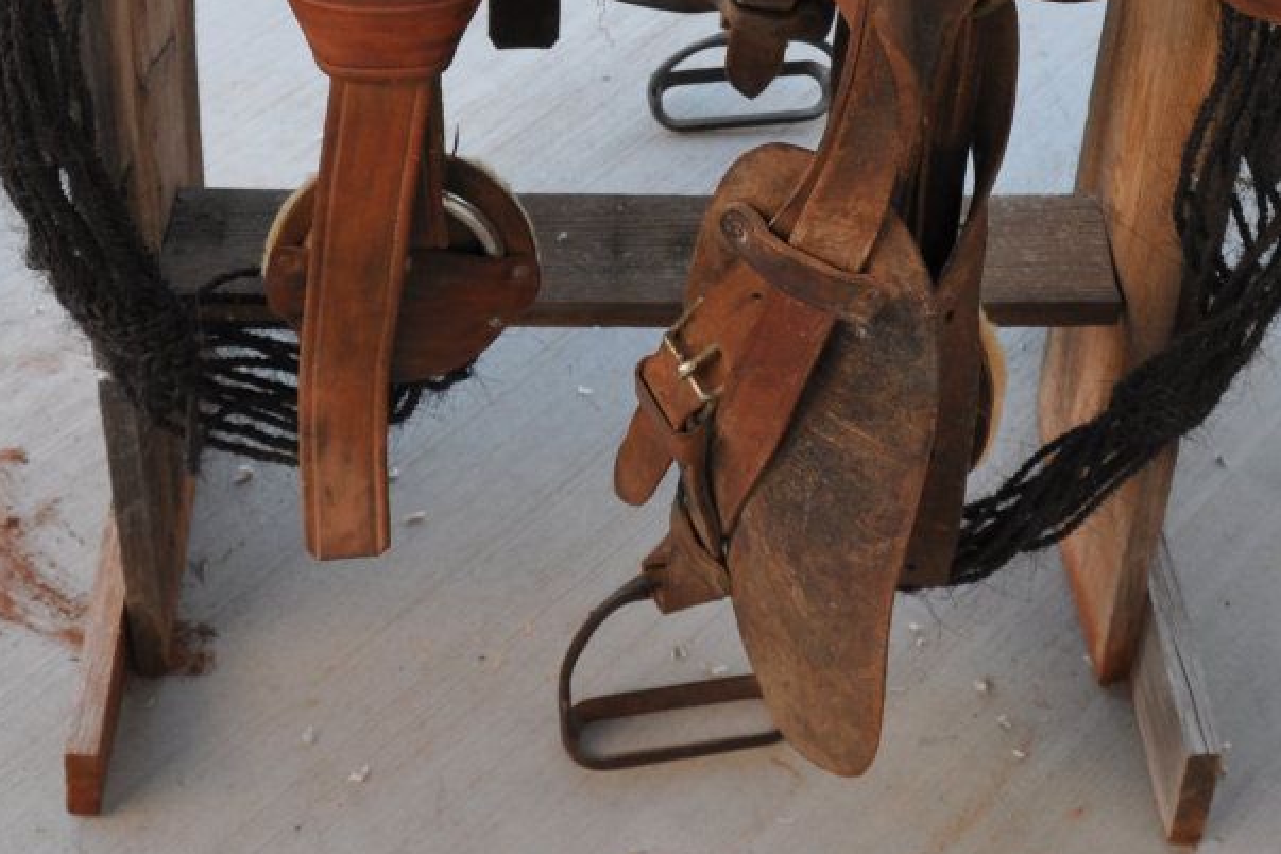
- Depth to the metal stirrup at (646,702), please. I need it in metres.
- 2.030 metres
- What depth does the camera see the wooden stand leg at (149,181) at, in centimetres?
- 196.2 centimetres
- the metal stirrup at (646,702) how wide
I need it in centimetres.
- 13.7 centimetres
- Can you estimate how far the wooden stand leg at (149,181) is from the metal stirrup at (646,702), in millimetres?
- 427 millimetres
